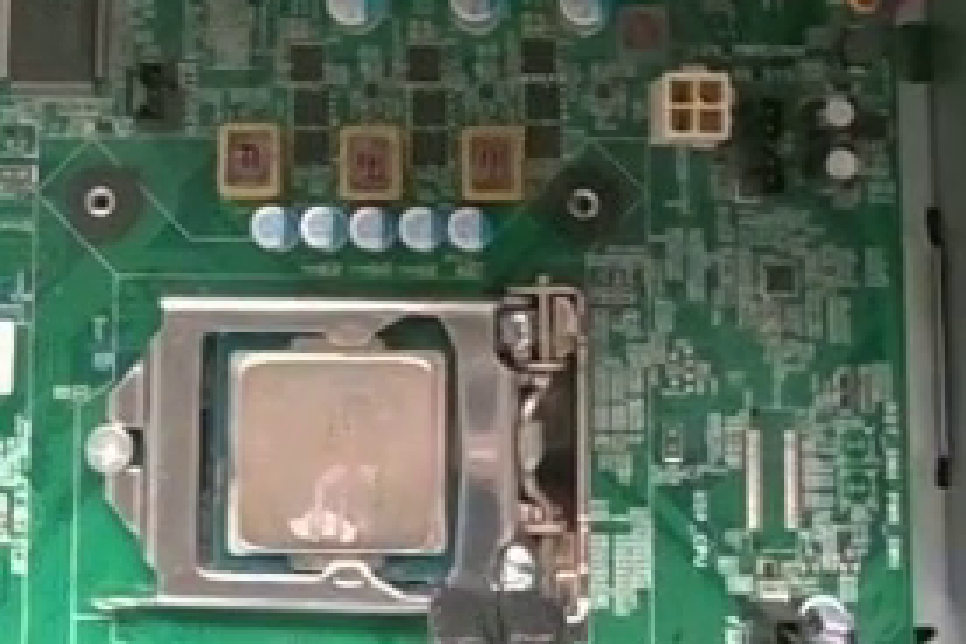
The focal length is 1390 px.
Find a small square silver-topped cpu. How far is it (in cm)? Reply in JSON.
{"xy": [337, 470], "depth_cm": 19.5}
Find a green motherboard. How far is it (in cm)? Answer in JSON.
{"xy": [386, 92], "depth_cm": 20.6}
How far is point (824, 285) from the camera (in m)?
0.203
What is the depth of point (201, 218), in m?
0.205
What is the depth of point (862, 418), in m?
0.201
